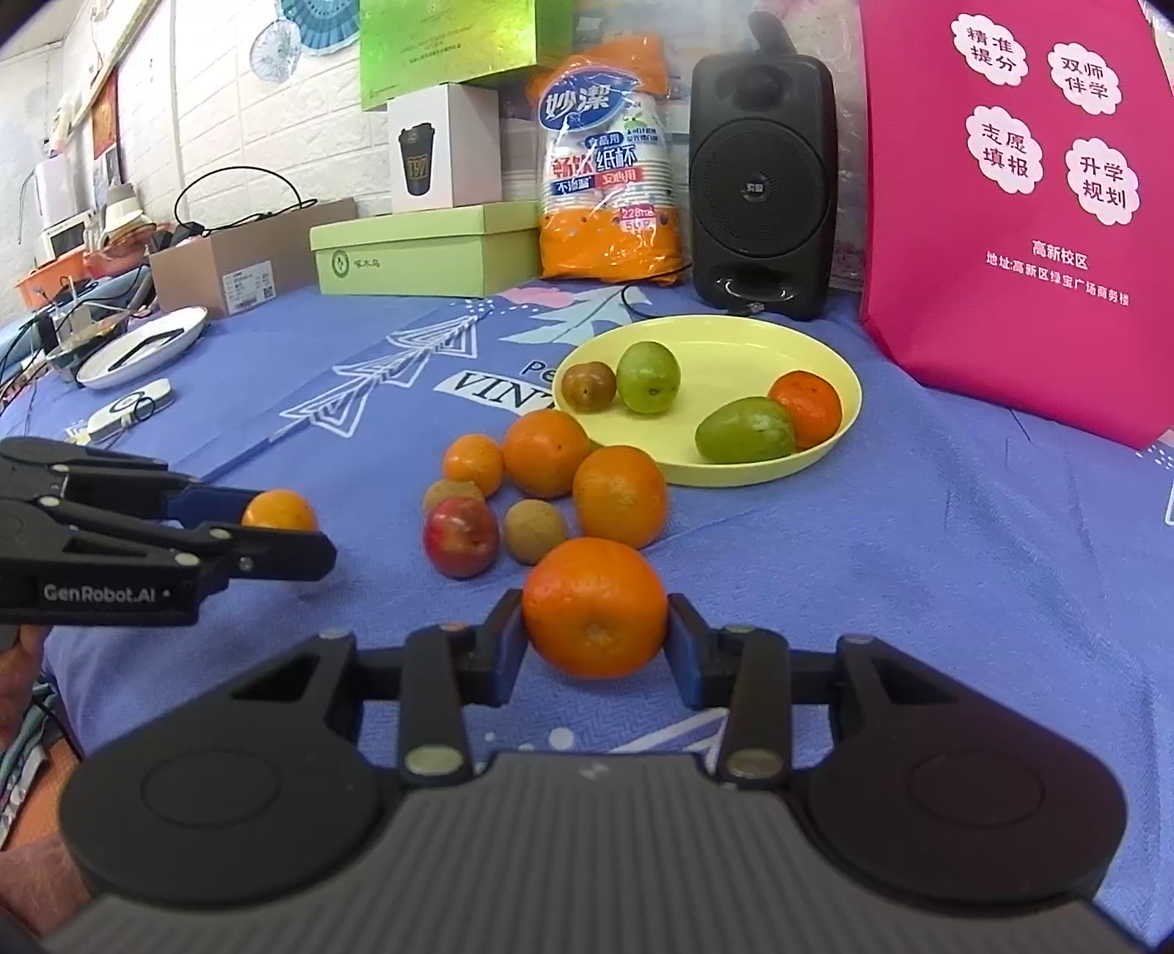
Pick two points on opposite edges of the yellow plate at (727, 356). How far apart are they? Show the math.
Physical size ≈ 17.8 cm
Opposite edges: (555, 401), (861, 401)
Apparent size = 861 − 555 = 306 px
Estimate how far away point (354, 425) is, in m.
0.327
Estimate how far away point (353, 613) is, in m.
0.200
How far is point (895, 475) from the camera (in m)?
0.251
